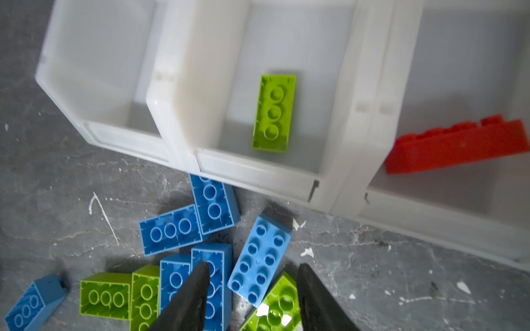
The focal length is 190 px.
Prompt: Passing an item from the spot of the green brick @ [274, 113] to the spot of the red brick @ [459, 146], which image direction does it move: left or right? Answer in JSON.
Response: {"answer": "right"}

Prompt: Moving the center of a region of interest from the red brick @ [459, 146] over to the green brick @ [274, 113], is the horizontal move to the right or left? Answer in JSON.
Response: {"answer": "left"}

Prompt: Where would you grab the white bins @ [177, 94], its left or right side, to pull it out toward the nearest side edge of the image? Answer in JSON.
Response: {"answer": "left"}

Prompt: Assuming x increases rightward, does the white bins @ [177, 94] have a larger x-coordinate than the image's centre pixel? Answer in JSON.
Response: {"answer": "no"}

